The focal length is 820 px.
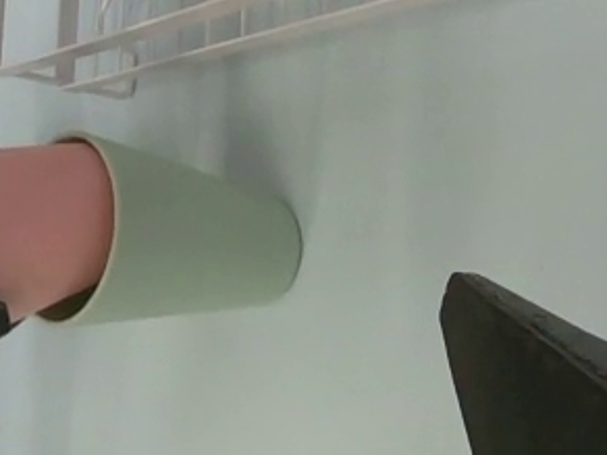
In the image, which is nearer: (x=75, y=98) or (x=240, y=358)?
(x=240, y=358)

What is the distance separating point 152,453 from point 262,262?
0.176 meters

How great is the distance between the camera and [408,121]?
0.382 m

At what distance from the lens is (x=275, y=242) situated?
1.328 ft

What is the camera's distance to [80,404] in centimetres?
55.9

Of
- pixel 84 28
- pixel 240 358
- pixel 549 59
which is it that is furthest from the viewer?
pixel 84 28

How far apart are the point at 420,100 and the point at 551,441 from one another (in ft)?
0.932

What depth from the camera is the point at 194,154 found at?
1.596 feet

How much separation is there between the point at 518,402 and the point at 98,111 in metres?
0.486

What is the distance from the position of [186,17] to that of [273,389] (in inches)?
7.93

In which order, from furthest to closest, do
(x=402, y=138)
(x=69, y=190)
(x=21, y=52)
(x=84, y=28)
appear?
(x=21, y=52), (x=84, y=28), (x=402, y=138), (x=69, y=190)

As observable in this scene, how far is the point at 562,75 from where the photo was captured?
333 millimetres

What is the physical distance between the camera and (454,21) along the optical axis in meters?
0.368

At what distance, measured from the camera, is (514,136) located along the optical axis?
346 mm

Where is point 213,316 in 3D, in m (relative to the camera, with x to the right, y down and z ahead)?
(-0.053, 0.051, 0.468)

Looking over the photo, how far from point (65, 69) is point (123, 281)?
22.5 centimetres

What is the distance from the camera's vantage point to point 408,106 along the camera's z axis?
0.382 metres

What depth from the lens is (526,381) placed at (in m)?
0.116

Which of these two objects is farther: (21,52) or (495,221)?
(21,52)

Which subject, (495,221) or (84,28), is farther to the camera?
(84,28)

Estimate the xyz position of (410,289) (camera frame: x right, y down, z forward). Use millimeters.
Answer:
(47, 28, 377)

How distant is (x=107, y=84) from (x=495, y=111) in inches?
11.70

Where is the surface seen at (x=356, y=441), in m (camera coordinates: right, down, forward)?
(0.024, 0.101, 0.394)
